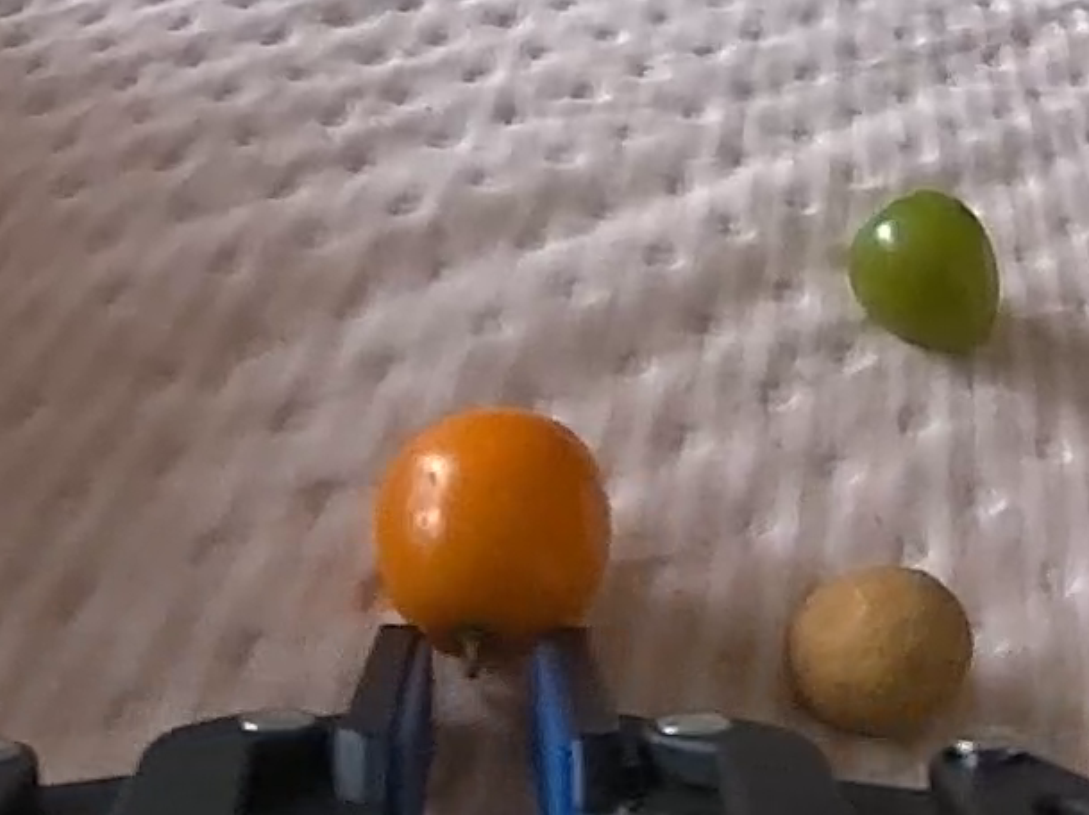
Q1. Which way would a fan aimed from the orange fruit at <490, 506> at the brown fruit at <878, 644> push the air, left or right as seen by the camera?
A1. Right.

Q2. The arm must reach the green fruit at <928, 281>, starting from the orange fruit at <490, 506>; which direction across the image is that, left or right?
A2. Right.

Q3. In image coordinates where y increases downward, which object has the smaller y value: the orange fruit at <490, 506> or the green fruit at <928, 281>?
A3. The green fruit.

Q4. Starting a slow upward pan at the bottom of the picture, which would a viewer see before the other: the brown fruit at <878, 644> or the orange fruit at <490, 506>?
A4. The brown fruit.

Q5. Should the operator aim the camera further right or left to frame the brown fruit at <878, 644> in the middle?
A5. Right.

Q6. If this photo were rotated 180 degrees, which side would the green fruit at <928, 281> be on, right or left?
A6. Left.

